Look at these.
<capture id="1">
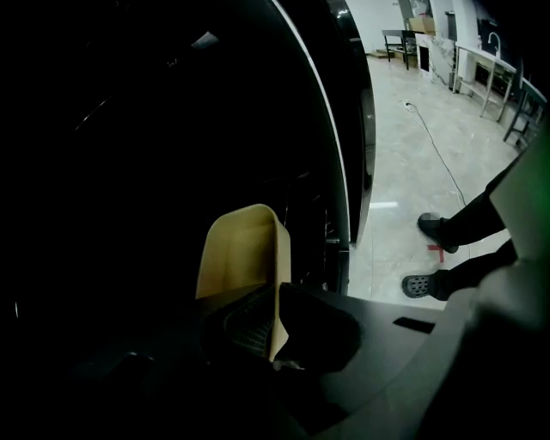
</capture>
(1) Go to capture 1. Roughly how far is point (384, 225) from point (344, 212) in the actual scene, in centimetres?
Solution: 60.1 centimetres
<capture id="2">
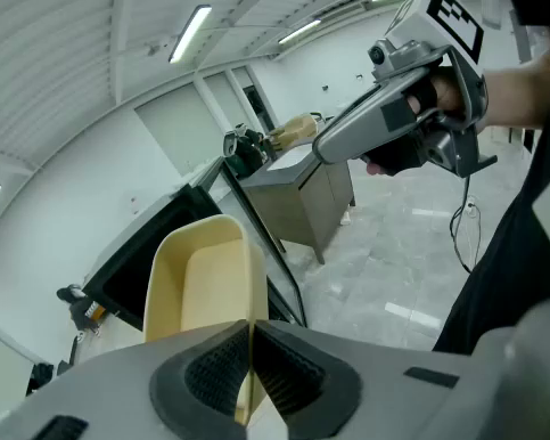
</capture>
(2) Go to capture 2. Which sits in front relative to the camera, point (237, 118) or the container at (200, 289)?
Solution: the container at (200, 289)
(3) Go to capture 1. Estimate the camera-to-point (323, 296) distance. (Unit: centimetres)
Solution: 7.0 centimetres
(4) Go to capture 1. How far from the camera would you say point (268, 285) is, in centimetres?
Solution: 9.8 centimetres
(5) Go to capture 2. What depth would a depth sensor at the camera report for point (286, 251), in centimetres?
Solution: 162.3 centimetres
